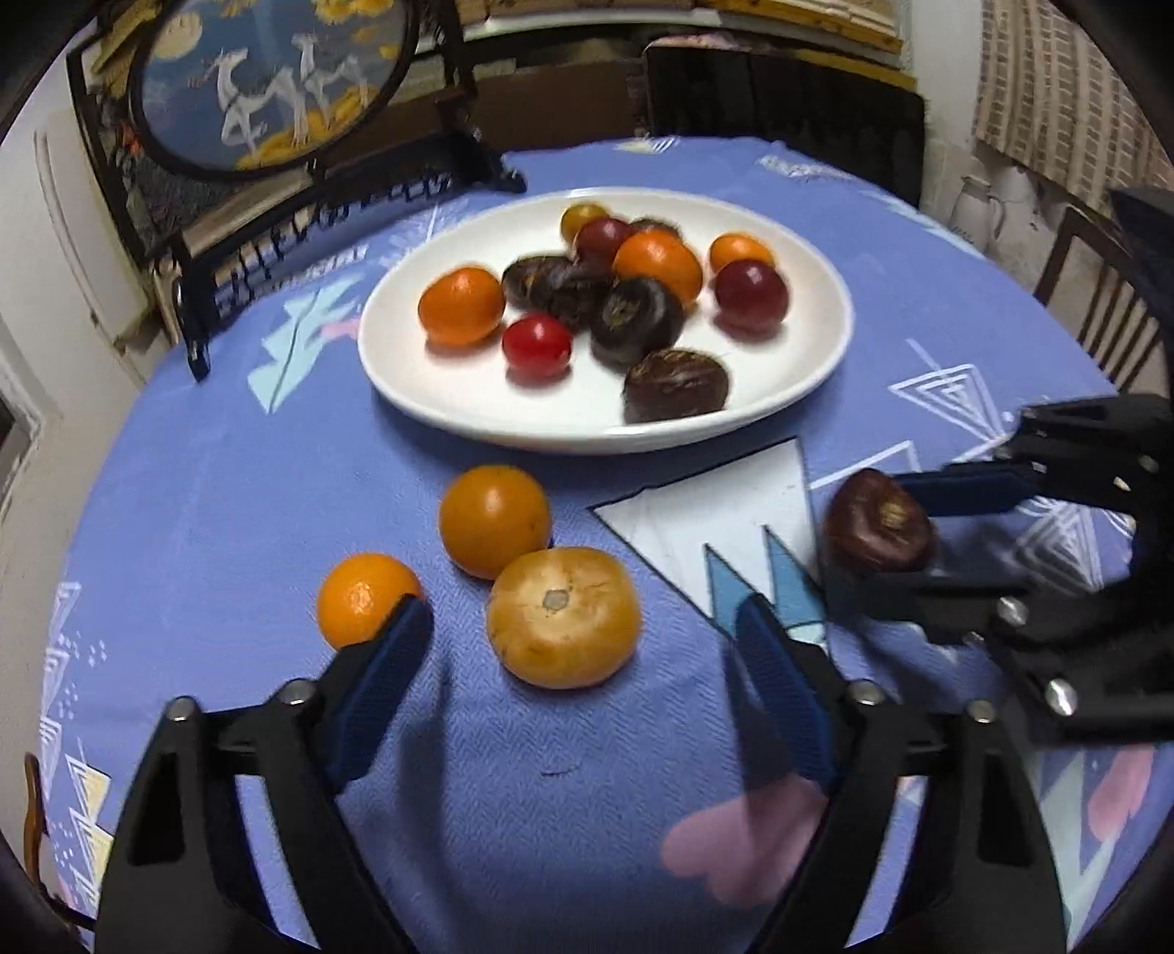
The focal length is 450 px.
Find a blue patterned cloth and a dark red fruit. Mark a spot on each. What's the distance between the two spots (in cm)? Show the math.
Blue patterned cloth: at (642, 813), depth ~ 10.0 cm
Dark red fruit: at (536, 346), depth ~ 18.2 cm
Difference across the image ~ 15.3 cm
Depth difference = 18.2 - 10.0 = 8.2 cm
Total distance = sqrt(difference across the image**2 + depth difference**2) = sqrt(15.3**2 + 8.2**2) = 17.4 cm
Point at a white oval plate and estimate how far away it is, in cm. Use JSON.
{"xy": [467, 395], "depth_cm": 19.8}
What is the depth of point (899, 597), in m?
0.098
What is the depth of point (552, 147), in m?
0.931
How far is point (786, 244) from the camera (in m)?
0.227
